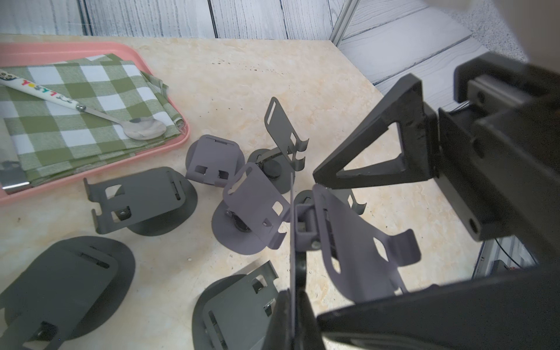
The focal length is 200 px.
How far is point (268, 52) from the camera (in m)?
0.504
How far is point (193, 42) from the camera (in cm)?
41.4
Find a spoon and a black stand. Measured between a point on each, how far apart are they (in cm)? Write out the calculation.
Spoon: at (144, 128), depth ≈ 25.7 cm
Black stand: at (150, 206), depth ≈ 21.6 cm
Offset in the image plane ≈ 9.9 cm
Depth offset = 25.7 - 21.6 = 4.1 cm
Distance = sqrt(offset in the image plane^2 + depth offset^2) = sqrt(9.9^2 + 4.1^2) = 10.7 cm
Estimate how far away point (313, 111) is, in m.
0.449
